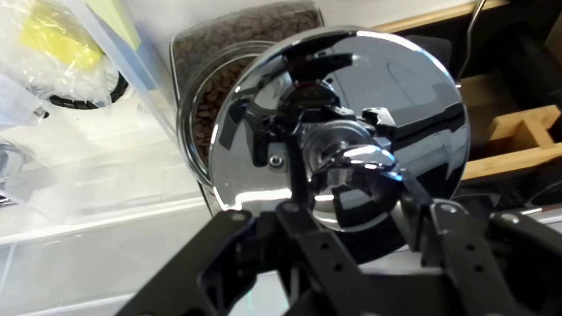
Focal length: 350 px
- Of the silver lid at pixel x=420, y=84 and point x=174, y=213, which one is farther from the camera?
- Point x=174, y=213 sits farther back.
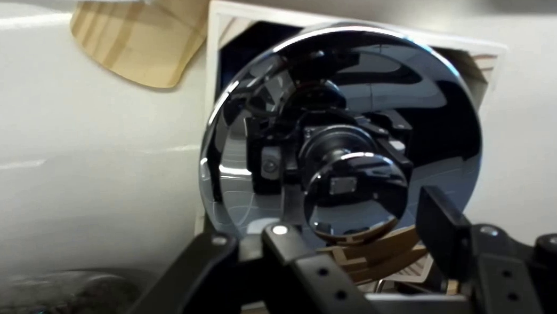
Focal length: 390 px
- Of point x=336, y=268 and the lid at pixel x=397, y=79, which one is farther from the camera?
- The lid at pixel x=397, y=79 sits farther back.
